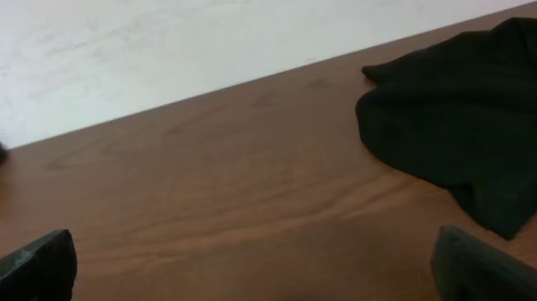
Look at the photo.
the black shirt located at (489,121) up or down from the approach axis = down
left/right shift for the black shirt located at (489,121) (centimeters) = right 22
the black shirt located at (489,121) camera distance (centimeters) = 33
